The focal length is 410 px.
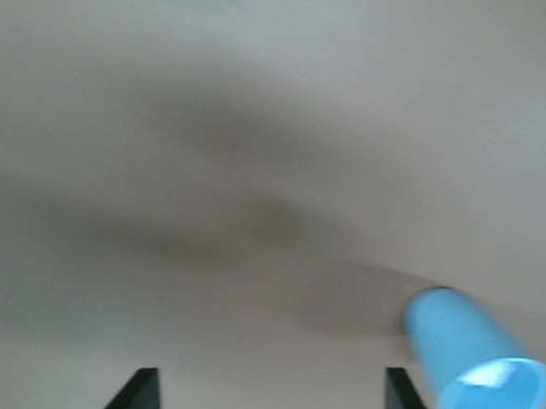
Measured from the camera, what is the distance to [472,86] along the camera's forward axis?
294mm

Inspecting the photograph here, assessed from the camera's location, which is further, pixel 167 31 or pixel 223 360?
pixel 223 360

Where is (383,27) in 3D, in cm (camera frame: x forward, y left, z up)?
(27.6, -7.5, 11.9)

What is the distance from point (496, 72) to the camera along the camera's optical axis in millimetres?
291

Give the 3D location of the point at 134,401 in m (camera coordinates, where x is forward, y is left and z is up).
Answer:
(0.130, 0.044, -0.063)

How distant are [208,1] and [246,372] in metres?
0.313

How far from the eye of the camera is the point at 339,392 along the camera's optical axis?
402 mm

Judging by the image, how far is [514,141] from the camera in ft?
1.020

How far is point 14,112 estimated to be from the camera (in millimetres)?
283

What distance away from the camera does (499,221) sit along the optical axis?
33.7 centimetres

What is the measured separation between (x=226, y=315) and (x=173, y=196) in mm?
117

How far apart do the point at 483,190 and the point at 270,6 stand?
218 millimetres

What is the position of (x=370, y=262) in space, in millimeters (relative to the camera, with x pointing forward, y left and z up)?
(345, -85, -51)

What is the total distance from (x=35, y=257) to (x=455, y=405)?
34.0 centimetres

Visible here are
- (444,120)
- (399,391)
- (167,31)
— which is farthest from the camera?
(444,120)

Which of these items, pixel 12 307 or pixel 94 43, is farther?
pixel 12 307

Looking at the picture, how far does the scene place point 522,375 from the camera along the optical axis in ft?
0.895

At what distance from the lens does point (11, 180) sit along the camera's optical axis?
0.300m

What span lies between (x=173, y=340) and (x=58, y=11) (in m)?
0.263

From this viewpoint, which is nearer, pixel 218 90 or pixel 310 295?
pixel 218 90

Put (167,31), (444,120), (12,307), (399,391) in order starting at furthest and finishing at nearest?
(12,307)
(444,120)
(167,31)
(399,391)

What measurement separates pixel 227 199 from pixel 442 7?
202mm

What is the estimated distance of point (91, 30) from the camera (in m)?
0.268
